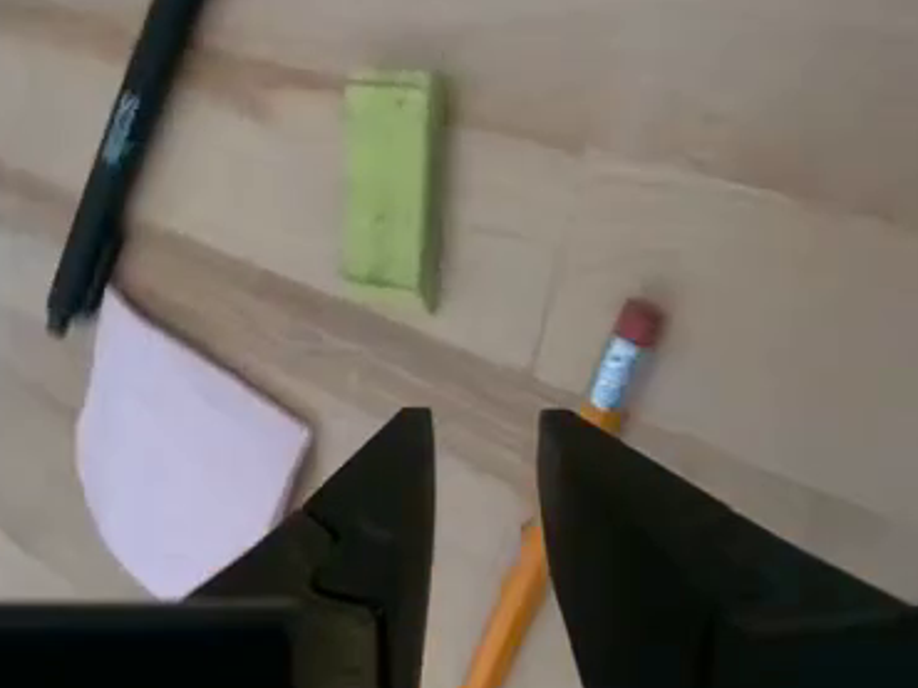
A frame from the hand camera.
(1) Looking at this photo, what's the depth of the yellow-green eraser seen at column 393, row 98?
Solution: 158 millimeters.
